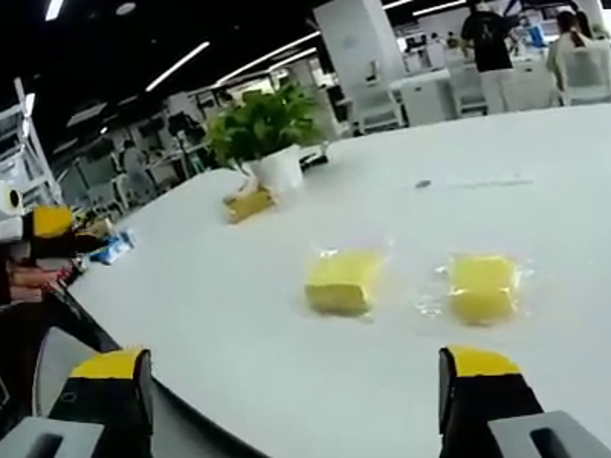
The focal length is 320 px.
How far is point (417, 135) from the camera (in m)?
1.067
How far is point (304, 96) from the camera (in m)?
0.926
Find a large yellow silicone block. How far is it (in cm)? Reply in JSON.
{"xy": [483, 278], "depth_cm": 29.9}
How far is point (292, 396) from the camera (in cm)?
30.5
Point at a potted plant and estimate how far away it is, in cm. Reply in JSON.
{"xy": [258, 133], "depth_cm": 83.4}
